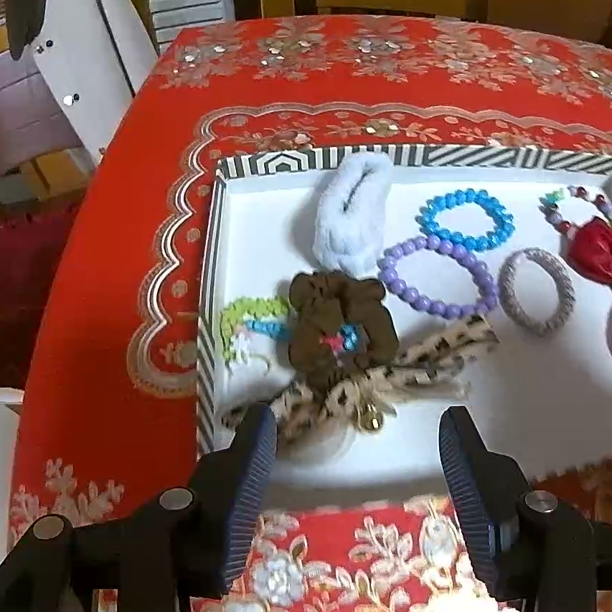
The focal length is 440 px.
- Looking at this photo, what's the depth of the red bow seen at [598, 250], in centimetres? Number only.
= 28
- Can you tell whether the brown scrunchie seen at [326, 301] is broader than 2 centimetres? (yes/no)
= Yes
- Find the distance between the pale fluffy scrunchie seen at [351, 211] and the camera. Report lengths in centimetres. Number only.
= 24
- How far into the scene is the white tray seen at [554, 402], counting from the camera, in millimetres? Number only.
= 238
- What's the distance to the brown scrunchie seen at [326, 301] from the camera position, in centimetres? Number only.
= 24
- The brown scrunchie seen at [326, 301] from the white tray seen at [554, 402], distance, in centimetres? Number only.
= 14
